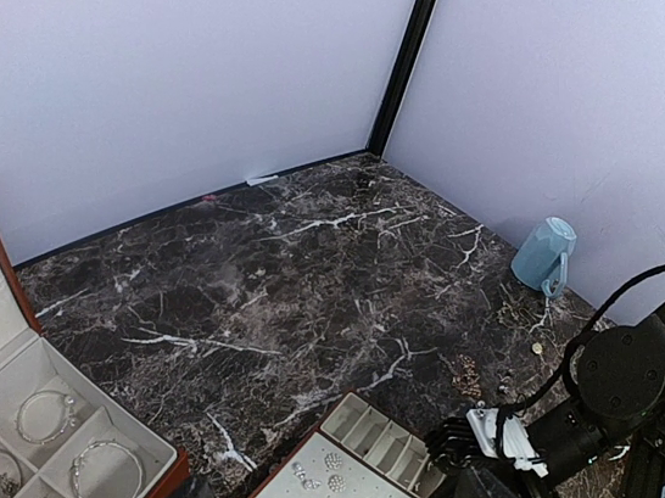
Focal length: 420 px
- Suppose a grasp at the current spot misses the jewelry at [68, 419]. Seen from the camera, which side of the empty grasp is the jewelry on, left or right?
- Left.
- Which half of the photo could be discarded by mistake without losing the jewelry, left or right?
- Right.
